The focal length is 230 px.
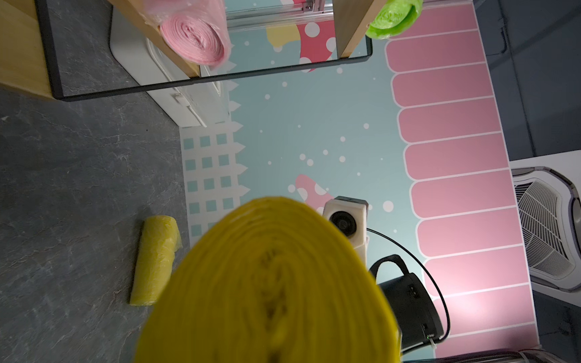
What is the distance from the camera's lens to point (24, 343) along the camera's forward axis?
195 mm

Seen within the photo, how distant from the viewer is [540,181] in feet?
5.156

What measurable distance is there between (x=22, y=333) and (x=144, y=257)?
0.488 feet

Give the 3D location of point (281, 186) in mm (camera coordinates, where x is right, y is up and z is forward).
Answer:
(-25, -13, 642)

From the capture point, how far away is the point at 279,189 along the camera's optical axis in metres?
0.641

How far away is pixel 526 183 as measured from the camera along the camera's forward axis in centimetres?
165.3

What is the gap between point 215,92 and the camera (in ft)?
1.590

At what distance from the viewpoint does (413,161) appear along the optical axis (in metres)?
0.658

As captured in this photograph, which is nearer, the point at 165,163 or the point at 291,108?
the point at 165,163

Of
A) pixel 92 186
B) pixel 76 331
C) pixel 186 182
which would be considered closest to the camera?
pixel 76 331

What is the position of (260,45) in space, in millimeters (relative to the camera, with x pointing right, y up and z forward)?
(-92, 388, 683)

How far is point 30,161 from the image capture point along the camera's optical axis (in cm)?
21.6

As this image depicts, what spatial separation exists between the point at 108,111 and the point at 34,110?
0.109 metres

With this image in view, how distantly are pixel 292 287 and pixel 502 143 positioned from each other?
87.1cm

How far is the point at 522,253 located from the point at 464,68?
525 mm

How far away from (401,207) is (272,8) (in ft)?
2.171

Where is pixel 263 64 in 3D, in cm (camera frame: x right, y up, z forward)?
(-8.3, 33.1, 67.7)

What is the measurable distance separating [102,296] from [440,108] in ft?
2.812

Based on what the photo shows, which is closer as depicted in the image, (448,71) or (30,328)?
(30,328)

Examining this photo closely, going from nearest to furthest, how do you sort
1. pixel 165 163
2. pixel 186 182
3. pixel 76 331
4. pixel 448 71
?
1. pixel 76 331
2. pixel 165 163
3. pixel 186 182
4. pixel 448 71

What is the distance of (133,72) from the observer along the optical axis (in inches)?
15.24

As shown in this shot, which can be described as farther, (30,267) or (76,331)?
(76,331)

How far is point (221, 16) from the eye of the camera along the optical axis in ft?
0.597
